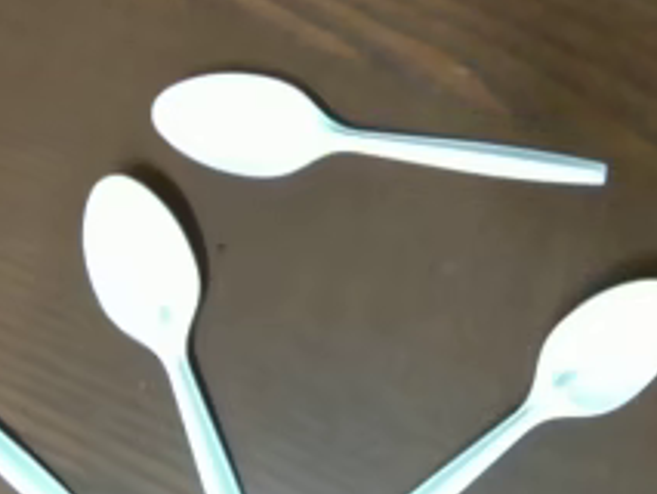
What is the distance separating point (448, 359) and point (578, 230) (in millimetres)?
69

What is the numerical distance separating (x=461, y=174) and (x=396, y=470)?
0.371ft

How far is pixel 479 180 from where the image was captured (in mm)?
377

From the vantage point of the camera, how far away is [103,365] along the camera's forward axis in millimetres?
387

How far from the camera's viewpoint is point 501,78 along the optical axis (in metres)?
0.381

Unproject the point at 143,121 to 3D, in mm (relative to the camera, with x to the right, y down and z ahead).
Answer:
(-68, -47, 398)

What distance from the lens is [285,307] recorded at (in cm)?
38.1

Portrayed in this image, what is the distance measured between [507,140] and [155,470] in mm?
179

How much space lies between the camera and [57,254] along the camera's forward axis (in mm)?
396

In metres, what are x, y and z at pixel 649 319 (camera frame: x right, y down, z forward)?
(0.116, 0.026, 0.350)

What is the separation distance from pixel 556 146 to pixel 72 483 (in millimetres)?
218

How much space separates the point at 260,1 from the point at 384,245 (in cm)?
10.7

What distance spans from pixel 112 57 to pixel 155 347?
0.372 feet

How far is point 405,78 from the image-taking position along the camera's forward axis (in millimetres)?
386

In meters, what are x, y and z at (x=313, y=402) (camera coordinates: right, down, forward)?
(-0.004, 0.057, 0.375)

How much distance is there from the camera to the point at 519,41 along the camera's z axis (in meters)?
0.382

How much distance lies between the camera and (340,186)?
384 mm

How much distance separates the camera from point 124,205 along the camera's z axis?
384mm
